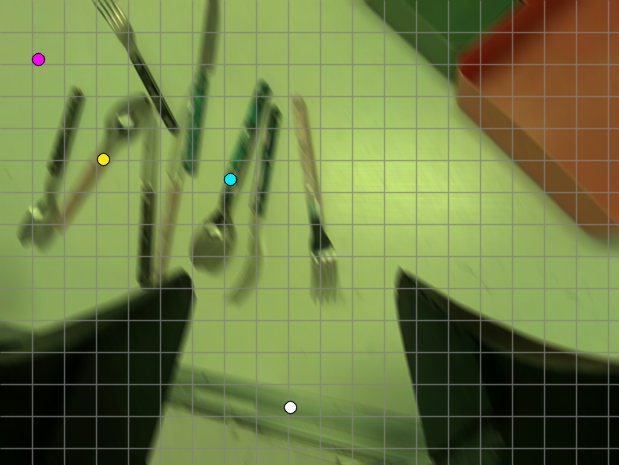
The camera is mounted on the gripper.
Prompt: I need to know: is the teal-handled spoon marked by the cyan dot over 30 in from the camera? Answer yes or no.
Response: No

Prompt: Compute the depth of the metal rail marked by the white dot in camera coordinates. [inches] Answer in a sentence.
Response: By my estimate, the metal rail marked by the white dot is 14.9 in from the camera.

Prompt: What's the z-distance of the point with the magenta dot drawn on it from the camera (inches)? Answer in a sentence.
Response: The point with the magenta dot drawn on it sits 20.9 in from the camera.

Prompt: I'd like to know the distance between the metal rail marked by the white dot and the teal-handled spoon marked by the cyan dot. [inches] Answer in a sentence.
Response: The distance separating the metal rail marked by the white dot and the teal-handled spoon marked by the cyan dot is roughly 9.6 in.

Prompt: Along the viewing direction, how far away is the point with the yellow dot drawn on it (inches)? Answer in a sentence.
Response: By my estimate, the point with the yellow dot drawn on it is 18.6 in from the camera.

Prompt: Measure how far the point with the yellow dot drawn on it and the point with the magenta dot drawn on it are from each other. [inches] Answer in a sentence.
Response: The point with the magenta dot drawn on it lies at a distance from the point with the yellow dot drawn on it of about 8.1 in.

